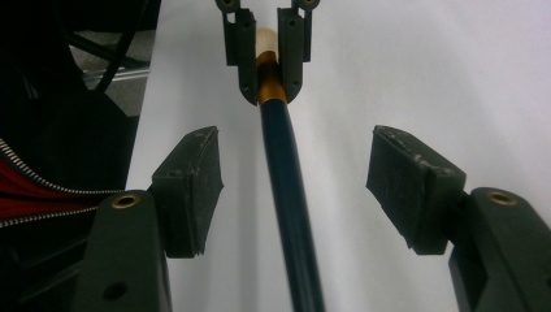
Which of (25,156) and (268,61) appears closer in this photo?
(268,61)

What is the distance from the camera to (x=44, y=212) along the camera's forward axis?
0.652ft

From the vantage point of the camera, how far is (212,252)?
0.626ft

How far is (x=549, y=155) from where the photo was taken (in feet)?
0.671

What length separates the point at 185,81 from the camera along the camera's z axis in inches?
10.99

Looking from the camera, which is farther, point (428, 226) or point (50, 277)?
point (50, 277)

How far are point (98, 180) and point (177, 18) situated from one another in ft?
0.695

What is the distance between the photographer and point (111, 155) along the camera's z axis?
25.0 centimetres

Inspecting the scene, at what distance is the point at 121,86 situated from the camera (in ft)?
3.655

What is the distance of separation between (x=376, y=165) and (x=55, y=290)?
218mm

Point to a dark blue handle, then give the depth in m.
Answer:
(290, 195), 0.085 m

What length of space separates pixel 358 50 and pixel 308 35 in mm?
165

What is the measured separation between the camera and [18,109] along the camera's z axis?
0.836ft

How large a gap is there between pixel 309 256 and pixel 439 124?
7.95 inches

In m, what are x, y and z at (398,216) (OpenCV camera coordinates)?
(0.039, 0.019, 0.089)

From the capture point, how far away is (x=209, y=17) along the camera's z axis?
0.328 m

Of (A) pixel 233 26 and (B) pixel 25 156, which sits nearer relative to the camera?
(A) pixel 233 26

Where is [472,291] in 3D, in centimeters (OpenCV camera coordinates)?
(4.7, 3.2, 6.6)
